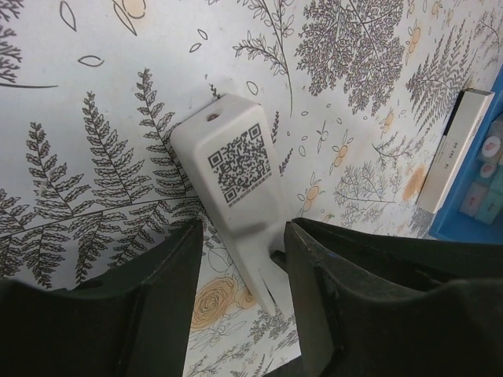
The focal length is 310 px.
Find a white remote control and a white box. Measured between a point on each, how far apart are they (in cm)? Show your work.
White remote control: at (222, 145), depth ≈ 11.4 cm
White box: at (474, 101), depth ≈ 32.3 cm
Gap across the image ≈ 26.3 cm
Depth gap = 32.3 - 11.4 = 20.9 cm
Total distance = √(gap across the image² + depth gap²) = √(26.3² + 20.9²) = 33.6 cm
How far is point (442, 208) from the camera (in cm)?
52.2
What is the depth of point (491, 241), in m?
0.531
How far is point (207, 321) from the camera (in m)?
0.196
